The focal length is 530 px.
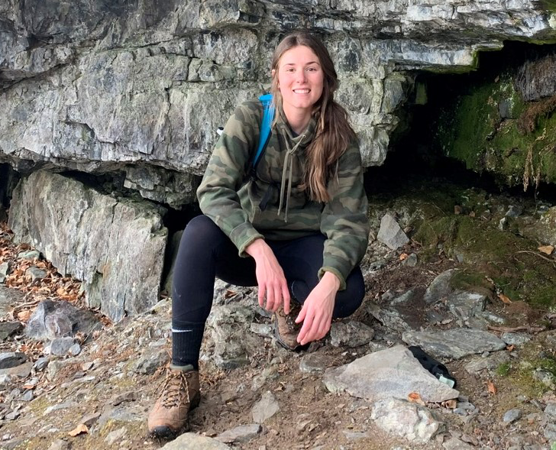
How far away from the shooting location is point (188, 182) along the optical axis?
809 centimetres

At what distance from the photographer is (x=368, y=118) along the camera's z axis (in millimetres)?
6148

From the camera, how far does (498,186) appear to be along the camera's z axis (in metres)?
6.41

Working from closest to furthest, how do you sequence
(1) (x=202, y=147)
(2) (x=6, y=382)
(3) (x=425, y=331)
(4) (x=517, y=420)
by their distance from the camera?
(4) (x=517, y=420), (3) (x=425, y=331), (2) (x=6, y=382), (1) (x=202, y=147)

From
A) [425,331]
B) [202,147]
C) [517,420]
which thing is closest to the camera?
[517,420]

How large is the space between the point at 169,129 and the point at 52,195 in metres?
3.36

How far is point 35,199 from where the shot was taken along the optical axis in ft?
31.1

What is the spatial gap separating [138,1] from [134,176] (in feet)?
8.47

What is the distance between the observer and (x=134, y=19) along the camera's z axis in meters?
6.87

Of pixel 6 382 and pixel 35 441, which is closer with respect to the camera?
pixel 35 441

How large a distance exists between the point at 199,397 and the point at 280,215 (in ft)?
4.64

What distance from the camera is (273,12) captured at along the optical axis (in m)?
5.77

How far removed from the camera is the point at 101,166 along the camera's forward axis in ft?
26.7

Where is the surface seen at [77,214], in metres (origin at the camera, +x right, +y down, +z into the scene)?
(-3.29, -0.18, 8.68)

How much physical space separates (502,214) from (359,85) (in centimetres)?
220

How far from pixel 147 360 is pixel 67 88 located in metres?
4.81

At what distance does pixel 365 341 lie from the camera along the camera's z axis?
4.32 m

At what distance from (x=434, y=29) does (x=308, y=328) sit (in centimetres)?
334

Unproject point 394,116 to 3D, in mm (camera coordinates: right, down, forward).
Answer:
(1354, -1260, 6145)

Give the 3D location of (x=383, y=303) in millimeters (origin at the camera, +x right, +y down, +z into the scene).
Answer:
(985, 738, 4957)

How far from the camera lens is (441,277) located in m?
5.18

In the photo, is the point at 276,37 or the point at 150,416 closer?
the point at 150,416

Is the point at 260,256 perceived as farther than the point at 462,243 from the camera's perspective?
No
